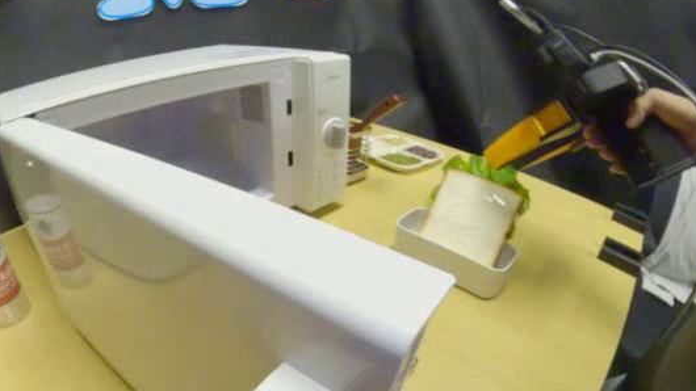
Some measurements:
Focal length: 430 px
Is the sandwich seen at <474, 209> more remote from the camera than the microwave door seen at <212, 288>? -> yes
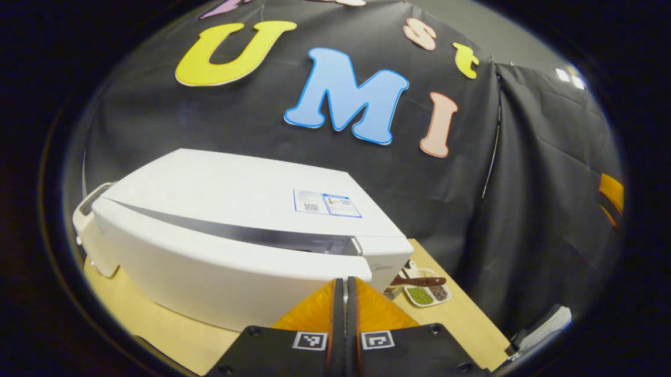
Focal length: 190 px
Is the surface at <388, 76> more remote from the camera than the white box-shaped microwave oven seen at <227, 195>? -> yes
